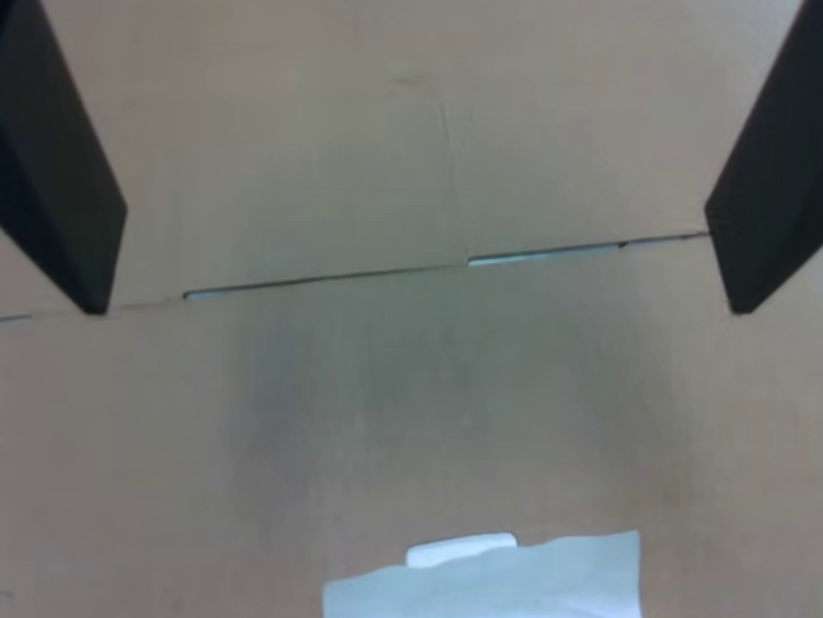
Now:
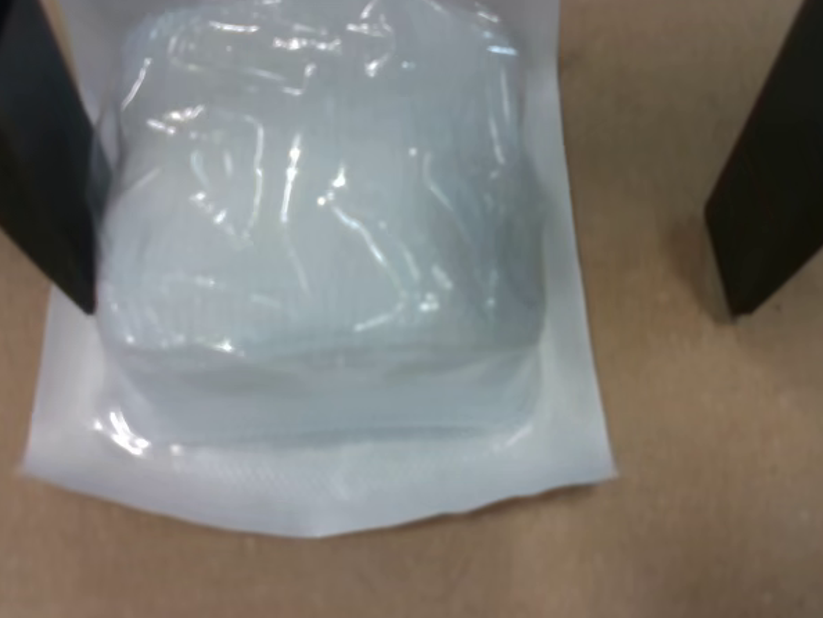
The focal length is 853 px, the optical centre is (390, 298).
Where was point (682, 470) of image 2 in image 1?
out of view
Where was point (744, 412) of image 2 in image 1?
out of view
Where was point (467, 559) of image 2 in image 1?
out of view
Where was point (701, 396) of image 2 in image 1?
out of view
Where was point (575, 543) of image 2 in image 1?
out of view
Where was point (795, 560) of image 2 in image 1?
out of view
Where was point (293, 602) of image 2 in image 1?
out of view
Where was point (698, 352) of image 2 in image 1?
out of view
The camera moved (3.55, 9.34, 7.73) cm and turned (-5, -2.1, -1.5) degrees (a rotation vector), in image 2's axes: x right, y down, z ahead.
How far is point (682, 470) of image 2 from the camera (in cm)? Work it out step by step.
Same point in image 1: out of view, so can't triangulate
Estimated depth ≈ 11.0 cm
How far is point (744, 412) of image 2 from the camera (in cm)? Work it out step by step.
Same point in image 1: out of view, so can't triangulate
Estimated depth ≈ 11.3 cm
